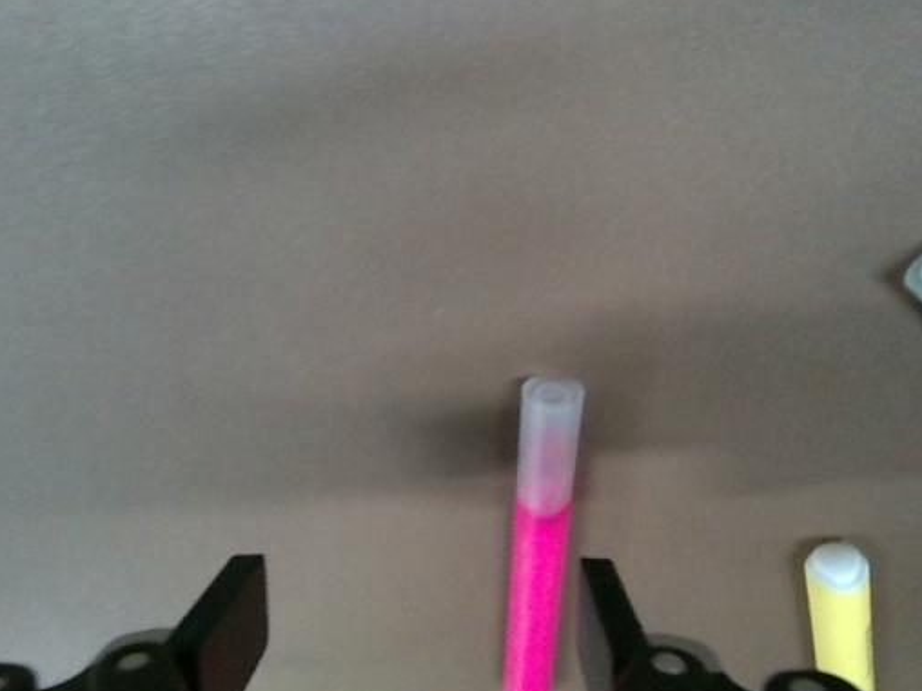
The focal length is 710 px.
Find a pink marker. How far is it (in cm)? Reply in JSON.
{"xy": [539, 561], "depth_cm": 20.6}
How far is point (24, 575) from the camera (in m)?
0.27
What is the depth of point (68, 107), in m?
0.17
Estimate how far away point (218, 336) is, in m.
0.19
